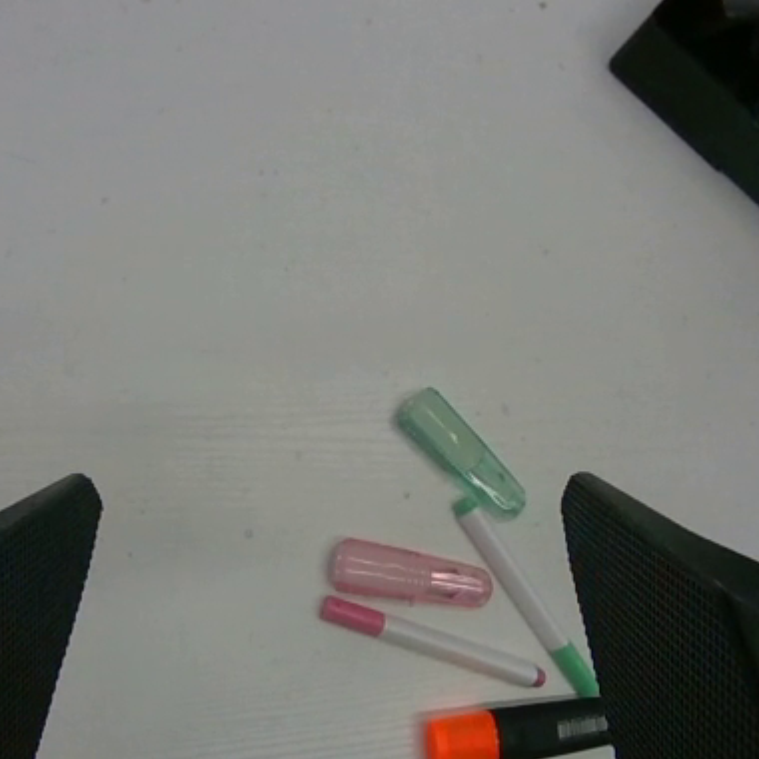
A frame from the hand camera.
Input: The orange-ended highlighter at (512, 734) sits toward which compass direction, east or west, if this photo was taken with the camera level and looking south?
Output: west
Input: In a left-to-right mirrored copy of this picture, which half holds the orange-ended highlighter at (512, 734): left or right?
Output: left
